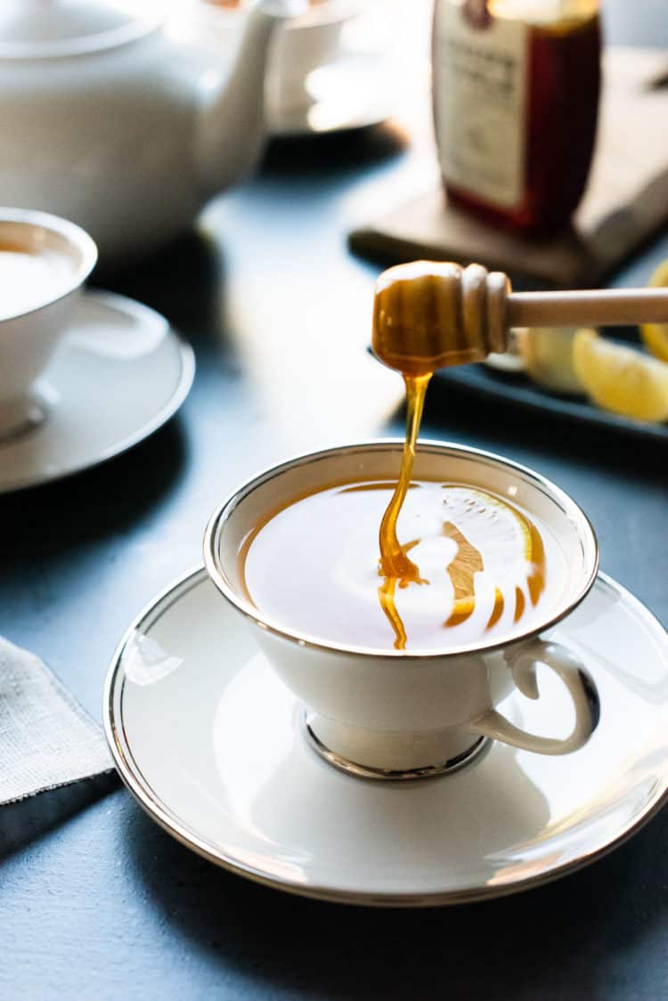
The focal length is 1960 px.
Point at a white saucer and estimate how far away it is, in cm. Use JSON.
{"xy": [339, 98], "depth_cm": 94.2}
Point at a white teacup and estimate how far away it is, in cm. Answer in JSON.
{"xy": [429, 682], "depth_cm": 47.9}
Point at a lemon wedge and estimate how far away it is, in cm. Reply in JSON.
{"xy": [481, 538], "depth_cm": 54.1}
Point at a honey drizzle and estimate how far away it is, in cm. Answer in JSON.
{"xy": [387, 533], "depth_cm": 54.4}
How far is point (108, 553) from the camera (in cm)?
62.0
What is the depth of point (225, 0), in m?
0.90
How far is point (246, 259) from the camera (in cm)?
82.4
